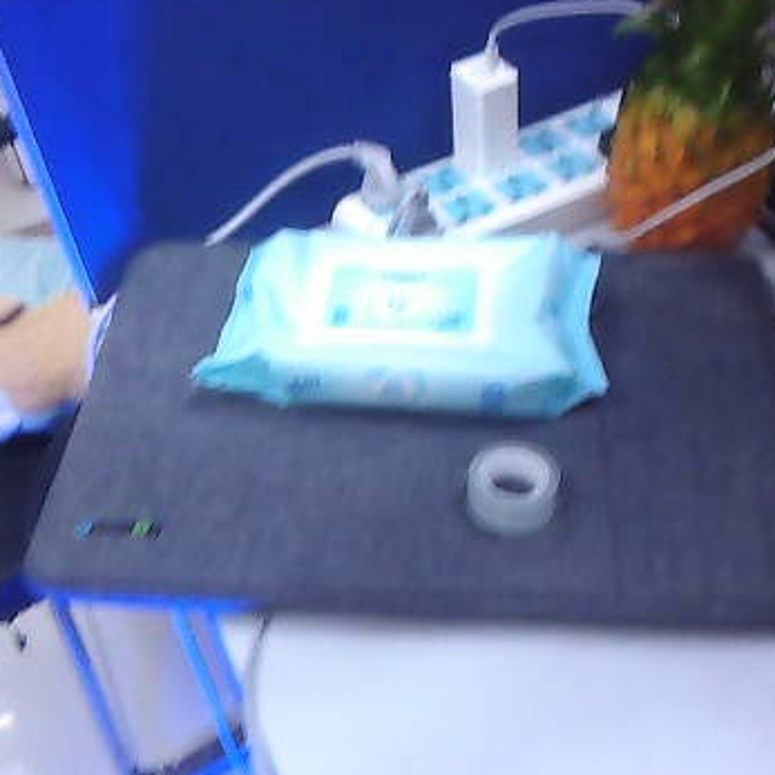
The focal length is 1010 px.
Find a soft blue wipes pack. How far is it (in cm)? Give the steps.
Position in the image: (474, 327)
Endpoints: (229, 320), (589, 327)
Size in pixels = √((589 − 229)² + (327 − 320)²) = 360 px
Real size ≈ 21.5 cm
Depth = focal length × real size / size in pixels = 1010 × 21.5 / 360 = 60.3 cm
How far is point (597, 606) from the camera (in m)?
0.49
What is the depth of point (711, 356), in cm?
59.4
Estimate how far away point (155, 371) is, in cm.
64.5
